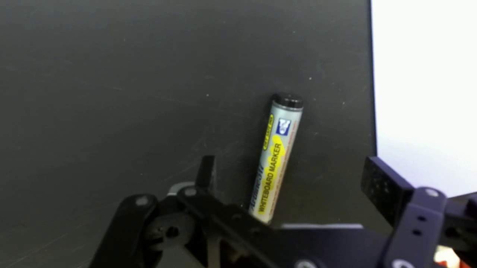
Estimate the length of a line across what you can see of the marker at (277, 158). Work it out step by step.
Physical size ≈ 1.7 cm
Edge pixels: (260, 155), (287, 161)
Size in pixels = √((287 - 260)² + (161 - 155)²) = 28 px
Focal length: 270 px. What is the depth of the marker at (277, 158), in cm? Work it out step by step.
Distance = focal length × physical size / size in pixels = 270 × 1.7 / 28 = 16.4 cm
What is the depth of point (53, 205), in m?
0.195
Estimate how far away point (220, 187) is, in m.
0.199
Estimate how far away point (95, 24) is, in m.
0.152
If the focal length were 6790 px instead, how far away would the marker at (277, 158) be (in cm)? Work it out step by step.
Distance = focal length × physical size / size in pixels = 6790 × 1.7 / 28 = 412.2 cm
